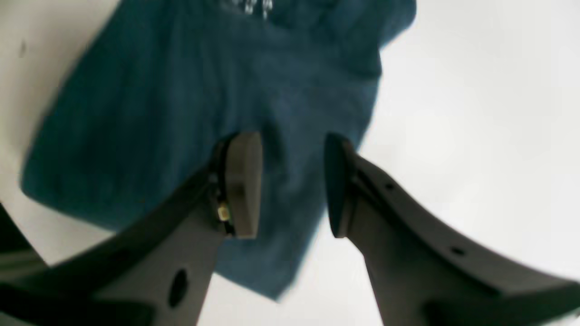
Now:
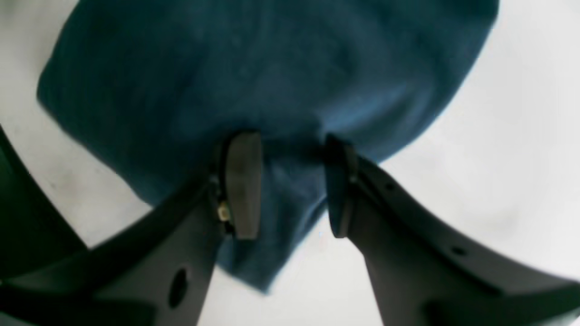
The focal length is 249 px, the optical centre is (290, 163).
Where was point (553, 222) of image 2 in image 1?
hidden
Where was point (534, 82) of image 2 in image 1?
[390, 105]
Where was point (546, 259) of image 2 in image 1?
hidden
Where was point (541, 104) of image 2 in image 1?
[395, 120]
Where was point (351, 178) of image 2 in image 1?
on the gripper
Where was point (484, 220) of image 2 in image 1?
hidden
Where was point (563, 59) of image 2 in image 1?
[409, 89]
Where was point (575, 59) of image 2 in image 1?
[417, 89]
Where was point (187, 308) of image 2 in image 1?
on the gripper
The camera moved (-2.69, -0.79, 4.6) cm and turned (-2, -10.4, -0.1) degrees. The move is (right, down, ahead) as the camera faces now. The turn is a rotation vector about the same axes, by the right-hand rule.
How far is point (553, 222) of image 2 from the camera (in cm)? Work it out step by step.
In image 1: hidden, so can't triangulate
Depth ≈ 15.1 cm
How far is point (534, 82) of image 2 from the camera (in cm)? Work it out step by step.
In image 1: (390, 105)
Lens distortion: small
Corrected for the turn = (390, 105) rotated by (2, 10.4, 0.1) degrees = (449, 90)
Parallax in x = 449 - 534 = -85 px
Pixels from centre = 449 - 290 = 159 px
Depth = (focal length · move right - pixels from centre · move ahead) / parallax = (249 · (-2.69) - 159 · 4.6) / (-85) = (-669.81 - 731.4) / (-85) = -1401.21 / (-85) = 16.5 cm
